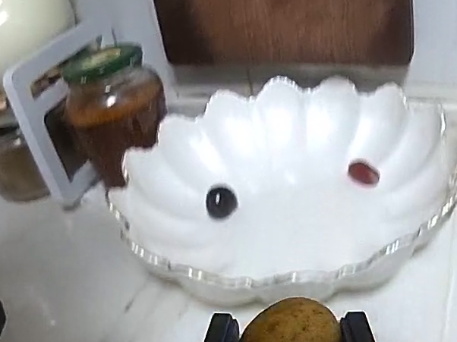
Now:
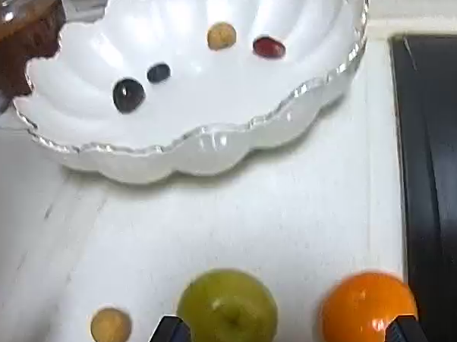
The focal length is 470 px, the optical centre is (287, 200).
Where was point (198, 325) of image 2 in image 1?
out of view
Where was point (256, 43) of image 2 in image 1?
[352, 166]
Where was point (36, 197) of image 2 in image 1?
[119, 282]
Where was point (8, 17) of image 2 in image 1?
[110, 101]
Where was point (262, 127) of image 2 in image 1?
[350, 277]
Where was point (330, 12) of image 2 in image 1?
[427, 145]
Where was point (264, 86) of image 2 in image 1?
[356, 212]
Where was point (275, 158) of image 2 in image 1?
[358, 295]
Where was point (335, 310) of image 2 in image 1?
out of view
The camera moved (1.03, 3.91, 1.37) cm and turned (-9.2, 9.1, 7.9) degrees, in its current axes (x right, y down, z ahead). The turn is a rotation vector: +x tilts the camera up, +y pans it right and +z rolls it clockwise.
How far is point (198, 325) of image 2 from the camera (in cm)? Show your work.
In image 1: out of view, so can't triangulate
Depth by eye ≈ 20.0 cm
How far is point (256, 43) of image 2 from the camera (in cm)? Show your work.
In image 1: (352, 166)
Lens distortion: too large to triangulate
Depth by eye ≈ 39.9 cm
